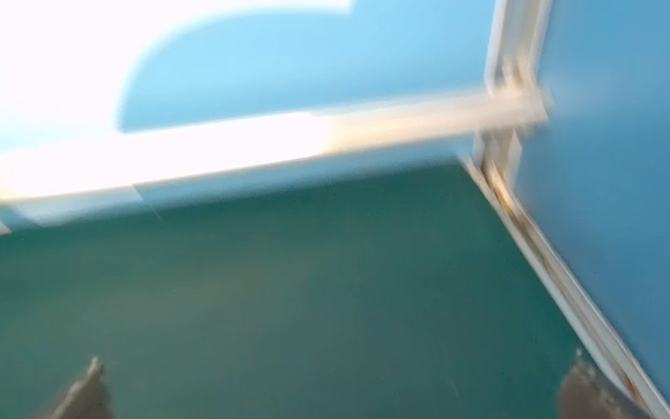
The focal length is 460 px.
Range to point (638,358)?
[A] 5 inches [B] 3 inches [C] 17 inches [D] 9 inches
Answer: C
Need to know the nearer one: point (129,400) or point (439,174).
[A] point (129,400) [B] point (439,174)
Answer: A
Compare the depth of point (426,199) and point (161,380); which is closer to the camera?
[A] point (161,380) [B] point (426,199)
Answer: A
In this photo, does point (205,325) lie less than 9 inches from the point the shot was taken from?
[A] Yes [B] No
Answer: B
